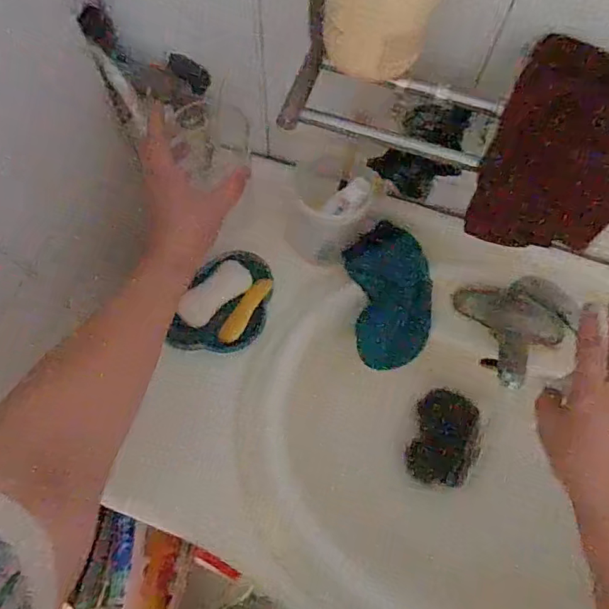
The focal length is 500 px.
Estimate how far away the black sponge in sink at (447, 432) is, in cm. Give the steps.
Edges: (443, 388), (443, 486)
Actual span ≈ 11.8 cm
Span in the image = 486 - 388 = 98 px
Depth = focal length * actual span / span in the image = 500 * 11.8 / 98 = 60.2 cm
